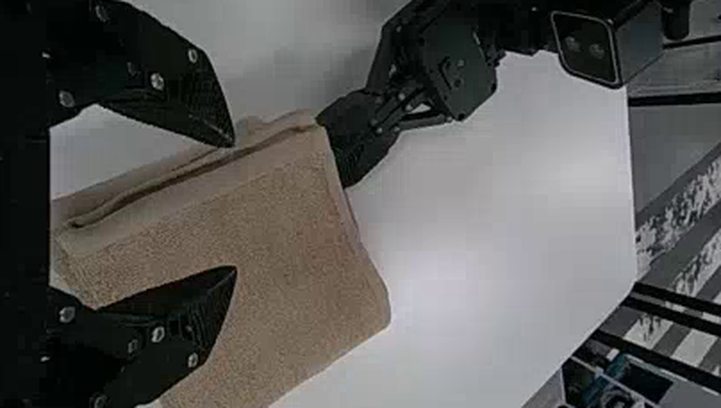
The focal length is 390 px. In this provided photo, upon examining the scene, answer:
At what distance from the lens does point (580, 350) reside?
86.86 inches

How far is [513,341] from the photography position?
503 mm

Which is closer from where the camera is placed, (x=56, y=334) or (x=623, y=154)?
(x=56, y=334)

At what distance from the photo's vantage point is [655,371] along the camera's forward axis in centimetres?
216.3

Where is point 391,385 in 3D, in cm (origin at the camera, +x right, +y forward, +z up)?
(3.3, 40.2, -19.1)

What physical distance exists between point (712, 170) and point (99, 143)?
397.7 centimetres

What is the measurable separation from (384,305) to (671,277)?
11.190 ft

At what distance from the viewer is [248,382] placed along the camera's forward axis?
27.2cm

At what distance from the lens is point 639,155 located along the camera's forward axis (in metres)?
2.28

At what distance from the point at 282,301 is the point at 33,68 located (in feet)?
0.71

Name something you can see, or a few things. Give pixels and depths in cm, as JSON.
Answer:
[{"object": "towel", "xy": [284, 250], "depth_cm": 27.9}]

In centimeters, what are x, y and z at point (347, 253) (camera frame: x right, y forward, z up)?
(-1.0, 30.7, -4.0)

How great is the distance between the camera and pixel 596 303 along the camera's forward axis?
61.0 cm

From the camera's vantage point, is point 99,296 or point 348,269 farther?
point 348,269

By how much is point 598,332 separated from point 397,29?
2124 mm

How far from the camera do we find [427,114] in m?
0.30

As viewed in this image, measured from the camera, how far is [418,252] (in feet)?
1.30
